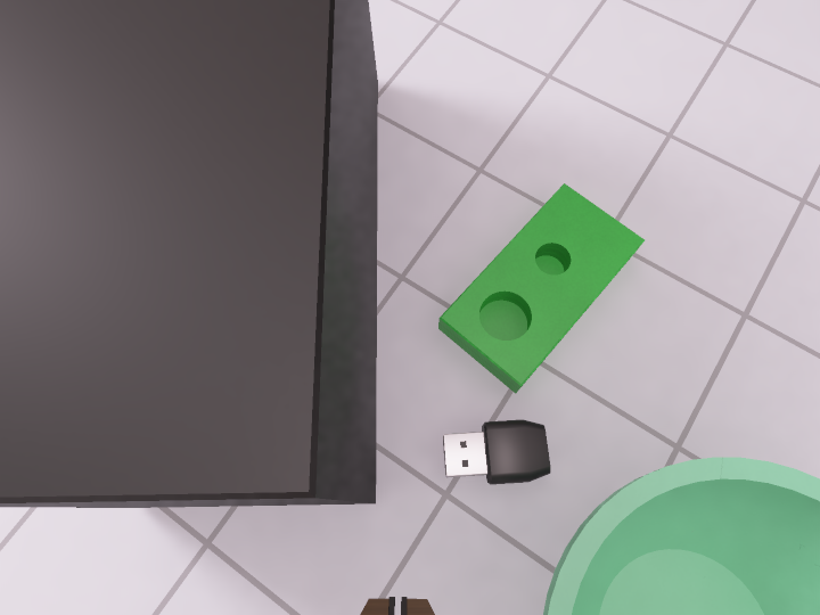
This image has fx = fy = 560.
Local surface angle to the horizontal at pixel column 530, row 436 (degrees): 8
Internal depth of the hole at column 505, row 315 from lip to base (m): 0.008
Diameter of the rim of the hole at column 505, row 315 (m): 0.016
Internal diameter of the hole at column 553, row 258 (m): 0.011
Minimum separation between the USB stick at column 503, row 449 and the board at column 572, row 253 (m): 0.009
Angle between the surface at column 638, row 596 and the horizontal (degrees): 0
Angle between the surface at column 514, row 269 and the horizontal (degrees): 0
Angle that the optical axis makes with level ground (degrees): 70
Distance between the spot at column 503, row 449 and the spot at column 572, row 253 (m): 0.065
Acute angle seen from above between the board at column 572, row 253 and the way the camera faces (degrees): 47
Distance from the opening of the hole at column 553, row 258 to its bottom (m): 0.009
